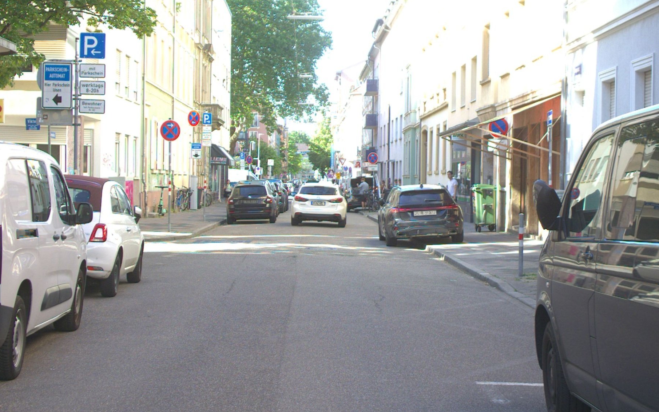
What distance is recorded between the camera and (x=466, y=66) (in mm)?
47276

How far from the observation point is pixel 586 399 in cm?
729

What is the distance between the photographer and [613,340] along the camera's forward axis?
20.7 ft

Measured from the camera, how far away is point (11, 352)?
9115 mm

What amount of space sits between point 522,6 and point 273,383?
27.2 metres

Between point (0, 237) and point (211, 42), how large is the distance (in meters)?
57.0

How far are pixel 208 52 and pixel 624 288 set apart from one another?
2367 inches

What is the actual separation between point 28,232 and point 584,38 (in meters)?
19.7

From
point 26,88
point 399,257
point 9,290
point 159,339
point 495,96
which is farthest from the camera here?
point 495,96

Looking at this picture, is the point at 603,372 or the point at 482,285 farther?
the point at 482,285

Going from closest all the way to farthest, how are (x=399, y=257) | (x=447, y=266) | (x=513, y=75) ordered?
(x=447, y=266) → (x=399, y=257) → (x=513, y=75)

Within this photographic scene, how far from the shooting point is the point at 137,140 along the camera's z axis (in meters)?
42.5

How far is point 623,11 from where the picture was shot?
23.1 m

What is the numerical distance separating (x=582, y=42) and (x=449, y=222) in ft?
17.3

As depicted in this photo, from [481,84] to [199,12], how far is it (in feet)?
74.6

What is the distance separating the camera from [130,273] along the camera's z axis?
16.5m

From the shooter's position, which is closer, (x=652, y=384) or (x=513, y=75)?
(x=652, y=384)

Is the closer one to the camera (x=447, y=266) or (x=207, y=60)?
(x=447, y=266)

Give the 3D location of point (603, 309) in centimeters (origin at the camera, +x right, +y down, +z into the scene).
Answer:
(145, 55, 660)

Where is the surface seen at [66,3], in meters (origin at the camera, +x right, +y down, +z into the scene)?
(-6.30, -4.83, 29.86)

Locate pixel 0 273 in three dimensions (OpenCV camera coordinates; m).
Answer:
(-2.31, 0.47, 8.73)

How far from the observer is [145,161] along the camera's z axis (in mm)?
44538

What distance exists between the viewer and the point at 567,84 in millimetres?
27987
